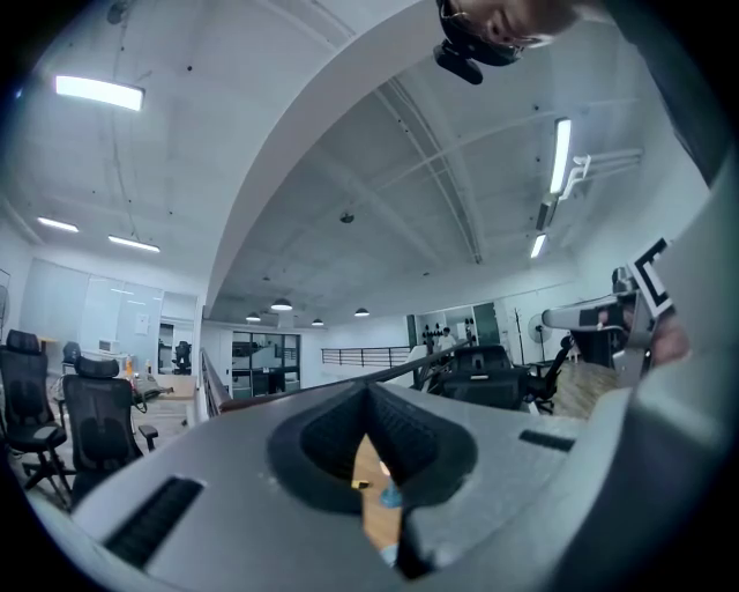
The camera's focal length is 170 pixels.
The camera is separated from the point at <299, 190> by 237 centimetres.
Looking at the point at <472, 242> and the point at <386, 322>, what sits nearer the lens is the point at <472, 242>.
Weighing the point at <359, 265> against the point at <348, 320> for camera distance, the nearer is the point at <359, 265>.
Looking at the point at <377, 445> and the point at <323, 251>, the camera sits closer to the point at <377, 445>.
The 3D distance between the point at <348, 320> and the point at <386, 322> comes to 143 centimetres.
